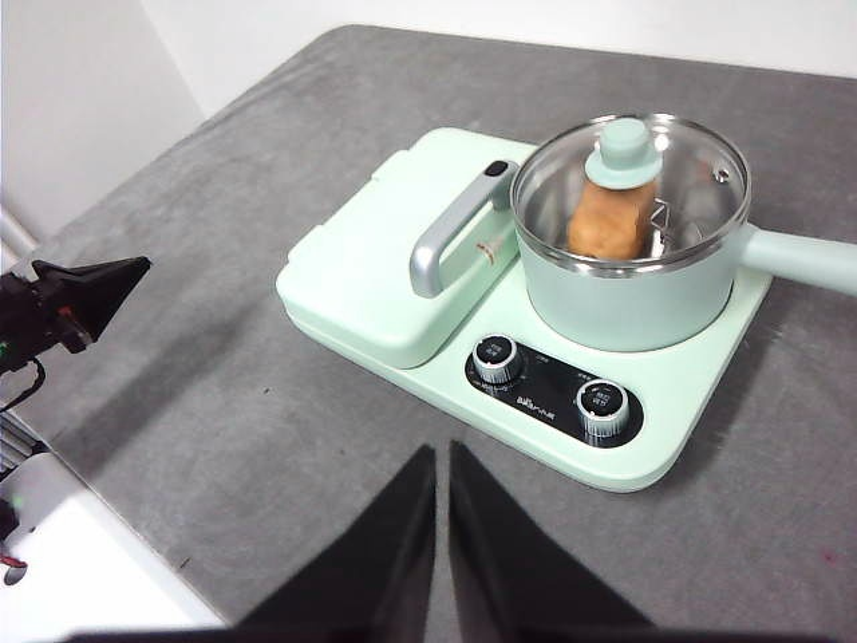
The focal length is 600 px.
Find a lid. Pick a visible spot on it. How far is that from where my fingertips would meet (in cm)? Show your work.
Where the fingertips would meet: at (444, 464), depth ≈ 12.3 cm
Lid: at (703, 177), depth ≈ 42.2 cm
Ahead = object depth - fingertip depth = 42.2 - 12.3 = 29.9 cm
Right of the fingertips ≈ 18.3 cm
Down from the fingertips ≈ -12.8 cm
Total distance = √(ahead² + right² + down²) = √(29.9² + 18.3² + (-12.8)²) = 37.3 cm
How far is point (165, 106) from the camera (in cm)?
156.2
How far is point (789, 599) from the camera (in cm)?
36.2
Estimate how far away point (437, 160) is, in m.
0.584
